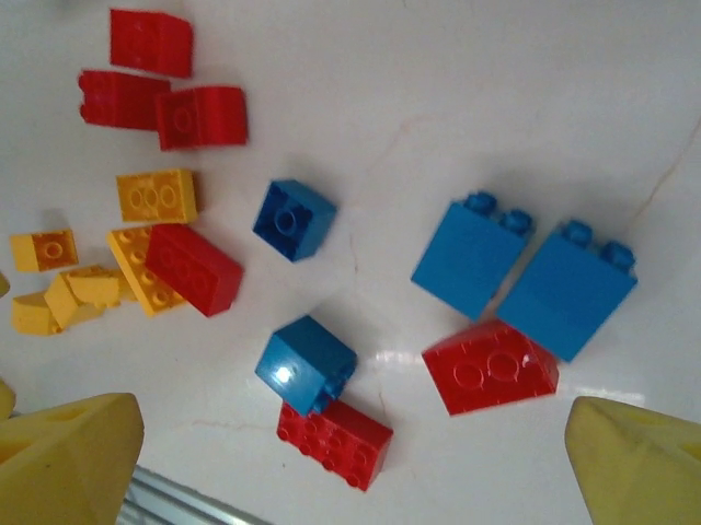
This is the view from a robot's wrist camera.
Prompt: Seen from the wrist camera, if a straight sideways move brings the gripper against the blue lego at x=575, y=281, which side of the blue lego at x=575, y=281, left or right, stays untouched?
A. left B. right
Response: B

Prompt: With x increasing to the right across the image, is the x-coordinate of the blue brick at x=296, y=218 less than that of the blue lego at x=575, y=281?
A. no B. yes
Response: B

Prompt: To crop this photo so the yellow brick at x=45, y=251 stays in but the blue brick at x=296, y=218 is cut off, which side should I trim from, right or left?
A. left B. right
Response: B

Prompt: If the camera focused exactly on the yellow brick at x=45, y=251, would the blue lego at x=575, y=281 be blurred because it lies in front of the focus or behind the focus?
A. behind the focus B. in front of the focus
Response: B

